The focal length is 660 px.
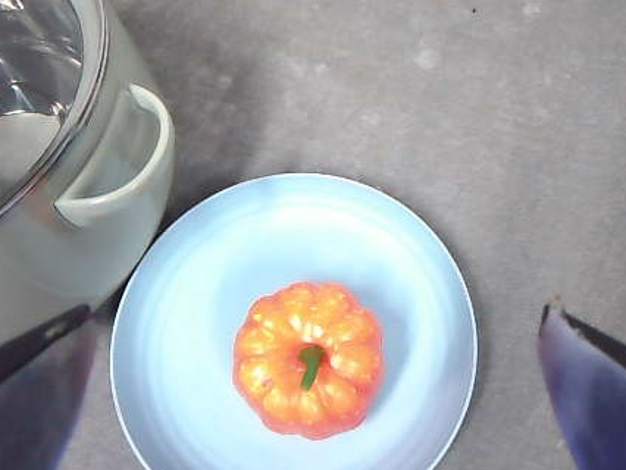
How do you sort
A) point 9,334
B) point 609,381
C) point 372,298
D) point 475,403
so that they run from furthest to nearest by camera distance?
point 372,298
point 475,403
point 9,334
point 609,381

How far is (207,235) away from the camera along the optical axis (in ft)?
1.344

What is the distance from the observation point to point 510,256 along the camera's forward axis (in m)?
0.400

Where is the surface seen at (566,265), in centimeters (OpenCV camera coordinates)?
(15.0, 1.8, 39.4)

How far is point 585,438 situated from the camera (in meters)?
0.115

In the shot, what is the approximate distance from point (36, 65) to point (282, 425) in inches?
10.62

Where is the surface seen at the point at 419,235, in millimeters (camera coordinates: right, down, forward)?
(63, 0, 390)

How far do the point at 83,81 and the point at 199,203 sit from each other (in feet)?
0.454

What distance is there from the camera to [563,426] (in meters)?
0.123

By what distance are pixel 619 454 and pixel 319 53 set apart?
408mm

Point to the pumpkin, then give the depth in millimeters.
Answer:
(309, 359), 326 millimeters

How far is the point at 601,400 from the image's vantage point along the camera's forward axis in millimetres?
109

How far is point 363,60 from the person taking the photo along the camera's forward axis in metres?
0.469

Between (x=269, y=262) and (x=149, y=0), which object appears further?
(x=149, y=0)

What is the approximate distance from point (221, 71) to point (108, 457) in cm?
26.5

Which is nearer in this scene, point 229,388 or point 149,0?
point 229,388

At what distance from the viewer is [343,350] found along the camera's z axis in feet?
1.080

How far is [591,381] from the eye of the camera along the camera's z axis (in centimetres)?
11.1
